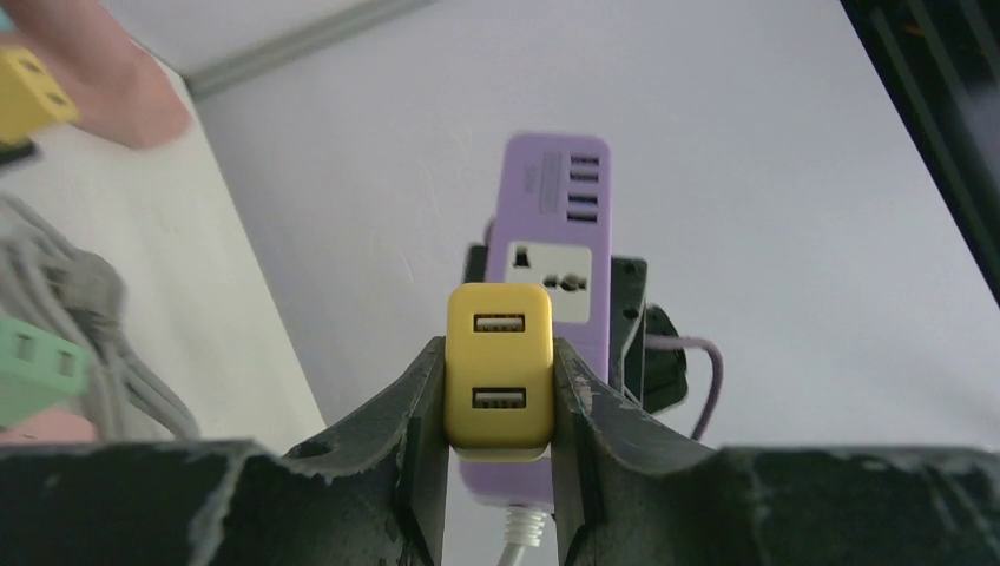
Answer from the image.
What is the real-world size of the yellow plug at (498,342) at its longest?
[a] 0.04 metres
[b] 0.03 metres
[a] 0.04 metres
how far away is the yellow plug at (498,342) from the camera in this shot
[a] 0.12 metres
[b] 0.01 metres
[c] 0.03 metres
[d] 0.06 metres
[a] 0.12 metres
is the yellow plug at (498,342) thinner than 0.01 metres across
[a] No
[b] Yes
[a] No
